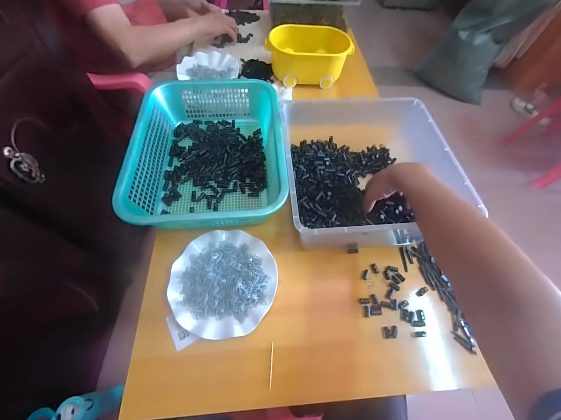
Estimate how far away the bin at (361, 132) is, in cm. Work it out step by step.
Edges: (290, 204), (484, 204)
Actual span ≈ 39.7 cm
Span in the image = 484 - 290 = 194 px
Focal length ≈ 240 px
Depth = focal length × actual span / span in the image = 240 × 39.7 / 194 = 49.1 cm
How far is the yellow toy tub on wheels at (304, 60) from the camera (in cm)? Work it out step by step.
Edges: (265, 47), (354, 47)
Actual span ≈ 27.1 cm
Span in the image = 354 - 265 = 89 px
Depth = focal length × actual span / span in the image = 240 × 27.1 / 89 = 73.1 cm
